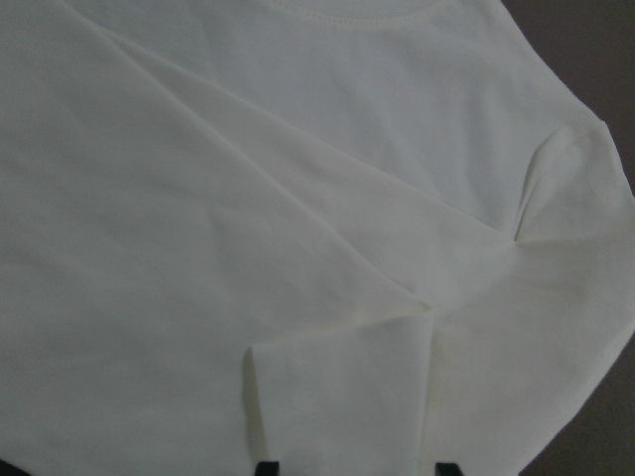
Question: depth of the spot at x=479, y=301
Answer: 21.7 centimeters

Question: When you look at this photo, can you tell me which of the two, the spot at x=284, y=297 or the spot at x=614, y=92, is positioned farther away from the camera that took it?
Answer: the spot at x=614, y=92

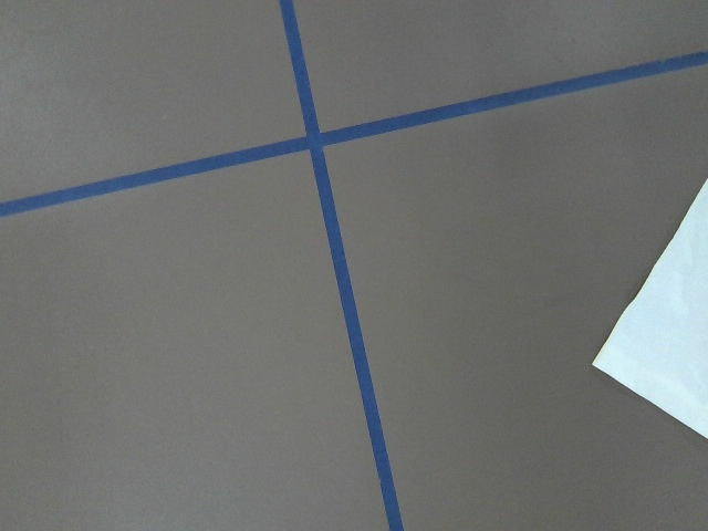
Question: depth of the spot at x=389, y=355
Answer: 38.1 centimeters

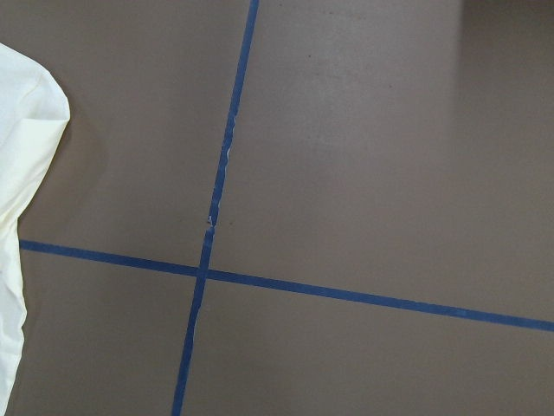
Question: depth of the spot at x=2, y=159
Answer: 40.0 centimeters

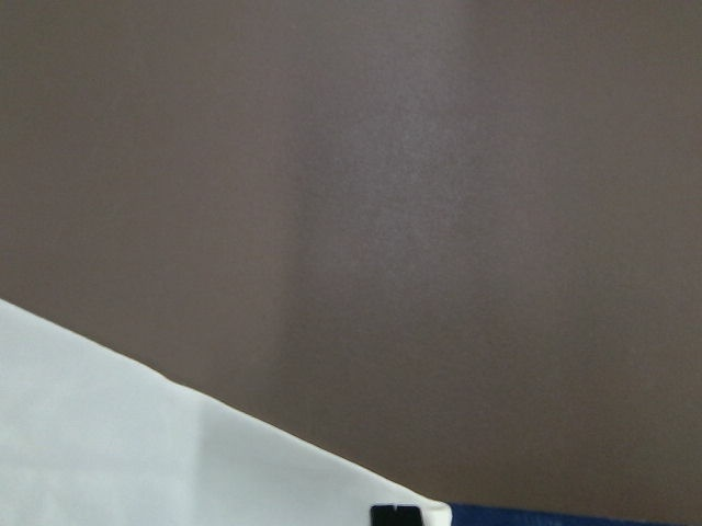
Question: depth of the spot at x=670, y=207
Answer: 19.4 centimeters

